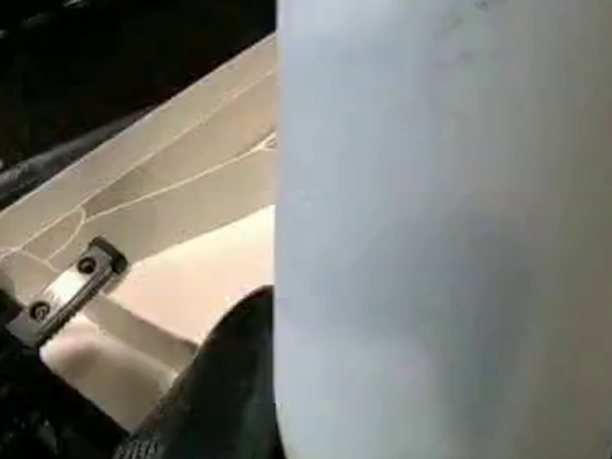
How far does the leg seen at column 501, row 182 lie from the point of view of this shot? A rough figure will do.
Approximately 2 inches.
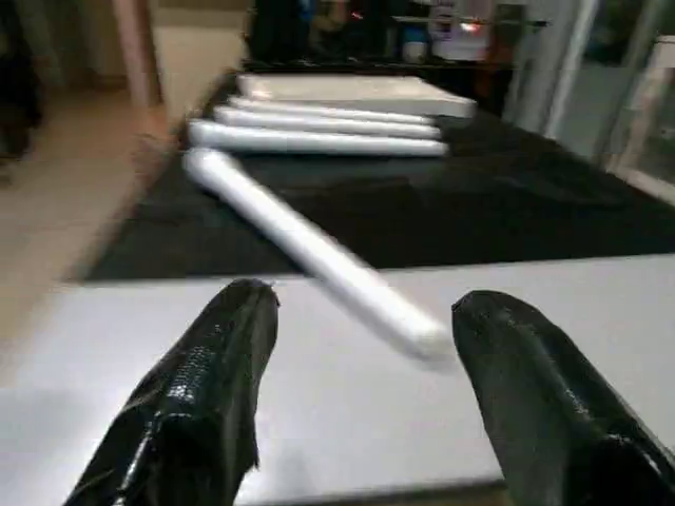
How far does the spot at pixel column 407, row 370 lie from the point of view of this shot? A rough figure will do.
Approximately 10 inches.
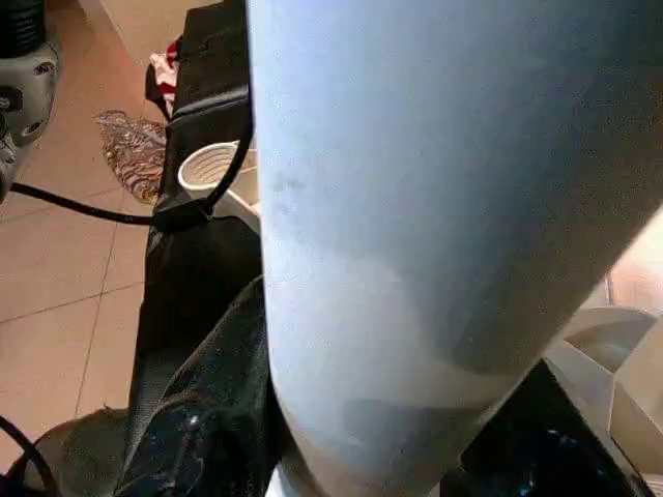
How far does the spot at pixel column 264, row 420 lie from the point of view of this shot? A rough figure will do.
Approximately 3 inches.
